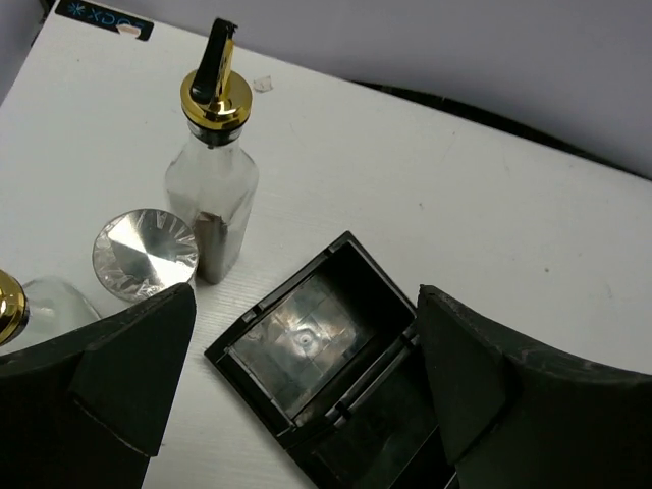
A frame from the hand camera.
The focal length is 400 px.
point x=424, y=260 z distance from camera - 51.2 cm
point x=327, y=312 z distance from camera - 44.8 cm
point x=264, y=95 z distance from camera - 52.8 cm
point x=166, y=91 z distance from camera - 49.1 cm
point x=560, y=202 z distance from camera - 61.2 cm
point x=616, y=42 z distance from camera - 50.7 cm
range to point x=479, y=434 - 9.1 cm
